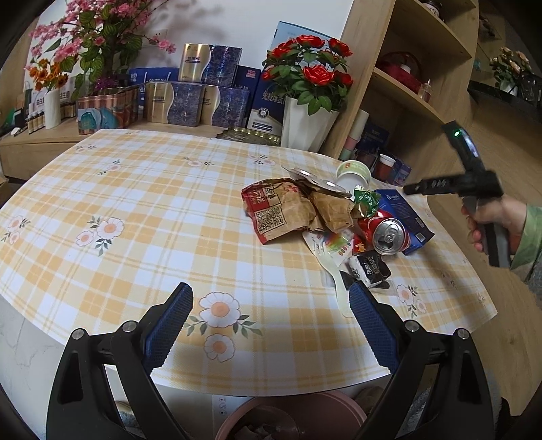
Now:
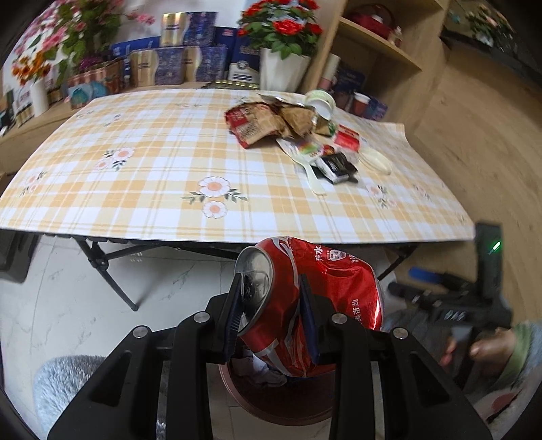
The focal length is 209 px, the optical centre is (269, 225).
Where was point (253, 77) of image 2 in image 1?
[273, 127]
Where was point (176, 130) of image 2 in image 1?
[178, 201]
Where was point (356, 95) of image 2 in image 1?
[381, 157]
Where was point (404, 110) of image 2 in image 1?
[429, 174]
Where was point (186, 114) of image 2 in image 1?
[193, 176]
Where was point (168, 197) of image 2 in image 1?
hidden
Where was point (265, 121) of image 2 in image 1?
[292, 211]
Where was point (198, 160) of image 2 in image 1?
[201, 261]
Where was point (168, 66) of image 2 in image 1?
[184, 104]
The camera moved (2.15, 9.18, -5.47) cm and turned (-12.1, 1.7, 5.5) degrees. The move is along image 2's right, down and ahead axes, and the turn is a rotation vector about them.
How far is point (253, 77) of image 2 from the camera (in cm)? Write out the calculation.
Same point in image 1: (273, 127)
Lens distortion: too large to triangulate
Estimated depth ≈ 74.6 cm
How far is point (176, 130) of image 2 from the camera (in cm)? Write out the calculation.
Same point in image 1: (178, 201)
Lens distortion: too large to triangulate
Estimated depth ≈ 32.4 cm
